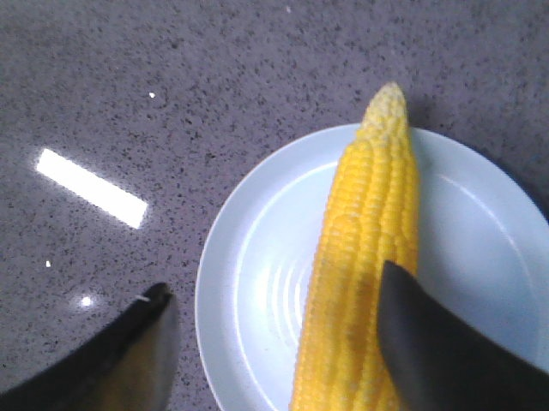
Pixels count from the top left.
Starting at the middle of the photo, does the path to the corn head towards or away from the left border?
away from
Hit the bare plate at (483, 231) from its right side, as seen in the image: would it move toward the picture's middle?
yes
